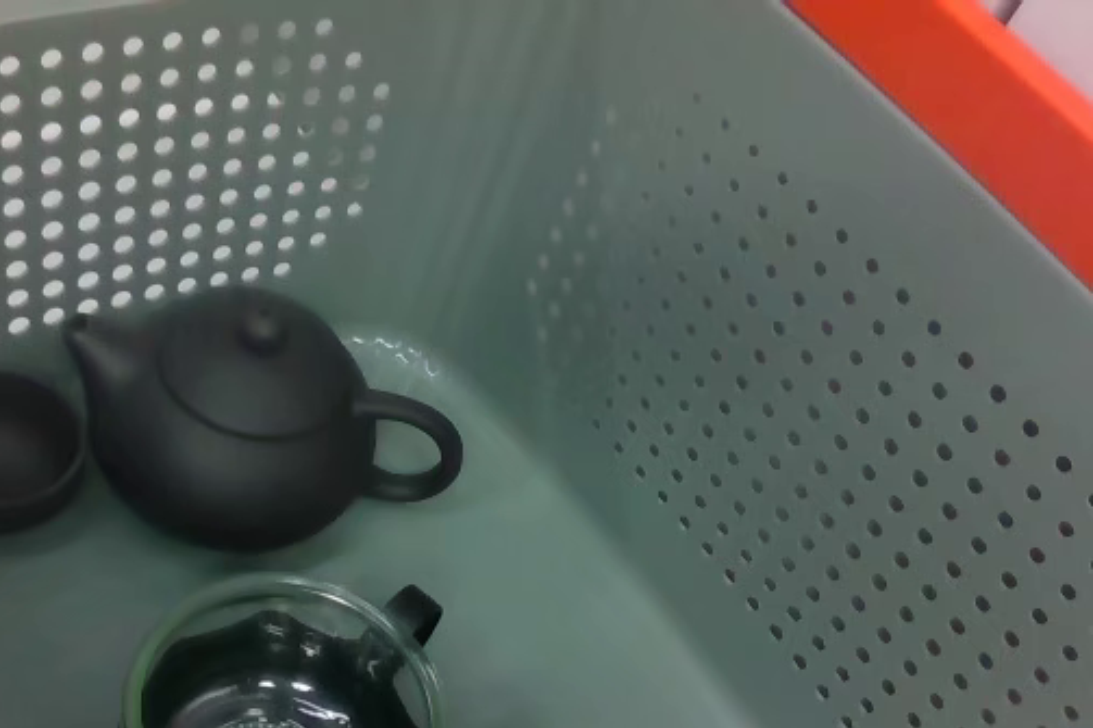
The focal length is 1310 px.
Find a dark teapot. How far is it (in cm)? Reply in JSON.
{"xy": [235, 413], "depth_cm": 35.0}
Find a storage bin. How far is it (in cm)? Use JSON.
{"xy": [752, 559], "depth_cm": 36.8}
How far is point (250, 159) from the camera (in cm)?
36.7
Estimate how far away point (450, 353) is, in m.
0.446
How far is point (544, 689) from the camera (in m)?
0.387
